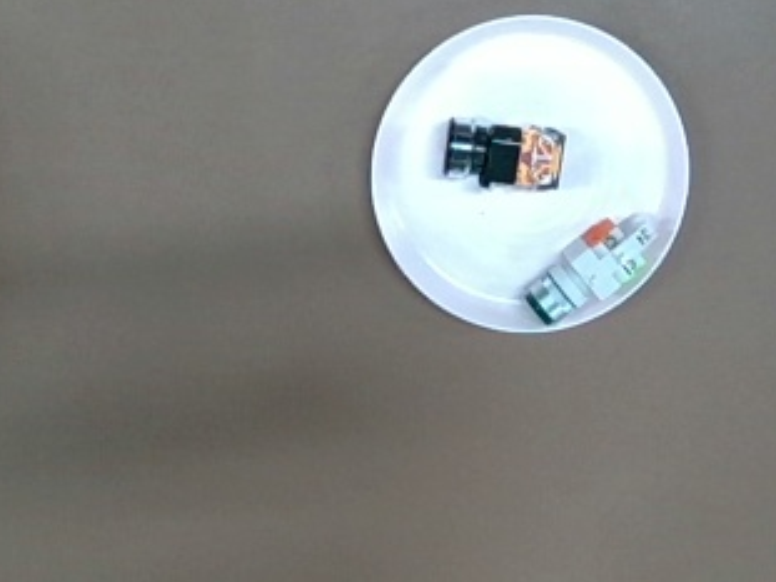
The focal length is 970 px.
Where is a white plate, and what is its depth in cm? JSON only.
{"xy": [470, 246], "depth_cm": 58.3}
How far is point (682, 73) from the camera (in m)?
0.564
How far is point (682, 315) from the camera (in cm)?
59.1
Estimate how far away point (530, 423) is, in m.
0.607
